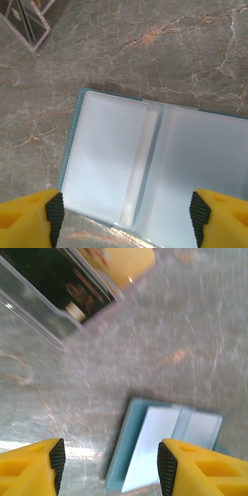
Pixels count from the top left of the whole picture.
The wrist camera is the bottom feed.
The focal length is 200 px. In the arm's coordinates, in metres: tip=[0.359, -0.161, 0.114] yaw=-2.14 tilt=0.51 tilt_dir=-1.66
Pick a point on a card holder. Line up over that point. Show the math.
Card holder: at (147, 449)
Where the gripper would land: (63, 389)
Error right in the image ≈ 0.085 m
Error up in the image ≈ -0.080 m
Image right, in the arm's axes = (cos(yaw), sin(yaw)) = (cos(-2.14), sin(-2.14)) = (-0.539, -0.842)
Image up, in the arm's axes = (-sin(yaw), cos(yaw)) = (0.842, -0.539)
Move = error right · image right + error up · image up = 0.085 · (-0.539, -0.842) + (-0.080) · (0.842, -0.539) = (-0.113, -0.028) m
New position = tip + move = (0.359, -0.161) + (-0.113, -0.028) = (0.246, -0.189) m
Length of the move = √((-0.113)² + (-0.028)²) = 0.116 m
Lined up before the move (within 0.02 m)? 0.116 ≥ 0.02, so no
